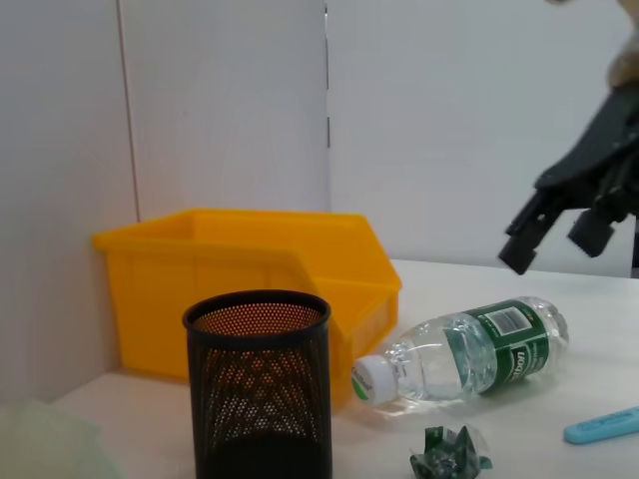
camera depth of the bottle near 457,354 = 42 centimeters
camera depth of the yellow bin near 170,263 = 46 centimeters
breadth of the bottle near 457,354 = 6 centimeters
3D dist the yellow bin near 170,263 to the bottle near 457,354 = 22 centimeters
